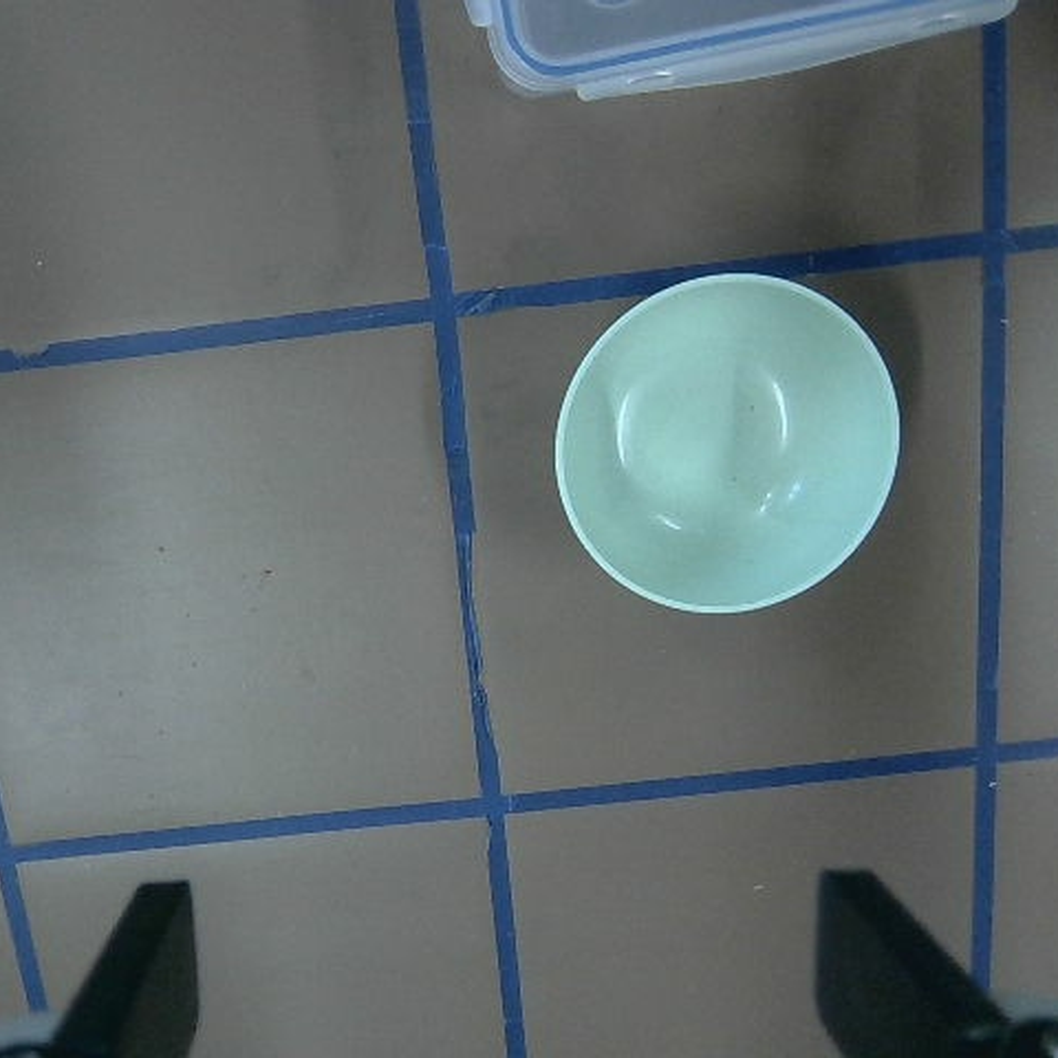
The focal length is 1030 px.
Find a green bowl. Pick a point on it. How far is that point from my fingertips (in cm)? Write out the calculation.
Where the fingertips would meet: at (498, 898), depth ≈ 16.0 cm
Green bowl: at (730, 417), depth ≈ 45.2 cm
Forward = object depth - fingertip depth = 45.2 - 16.0 = 29.2 cm
Right of the fingertips ≈ 12.4 cm
Down from the fingertips ≈ -10.7 cm
Distance = √(forward² + right² + down²) = √(29.2² + 12.4² + (-10.7)²) = 33.5 cm
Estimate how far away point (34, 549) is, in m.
0.473
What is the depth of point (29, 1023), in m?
0.534
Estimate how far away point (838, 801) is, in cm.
49.9
